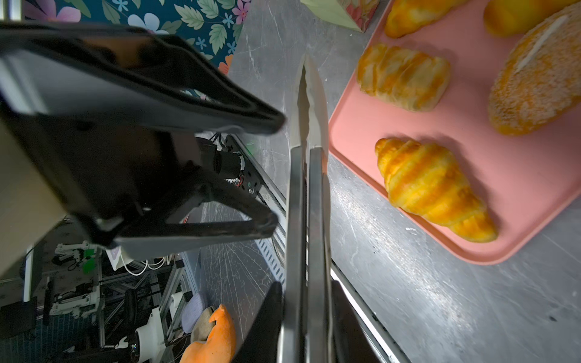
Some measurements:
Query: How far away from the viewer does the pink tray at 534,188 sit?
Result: I'd say 19.5 centimeters.
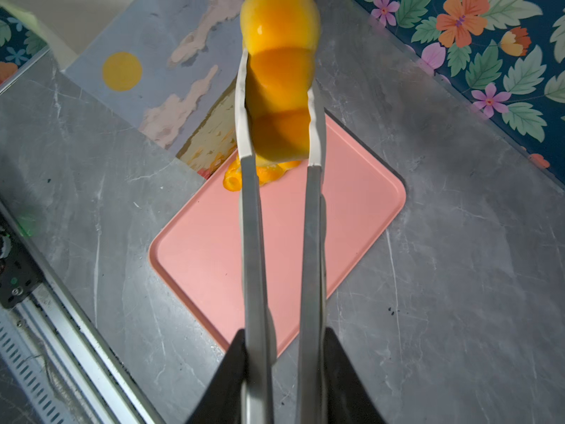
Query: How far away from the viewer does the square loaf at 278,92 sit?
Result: I'd say 13.3 centimeters.
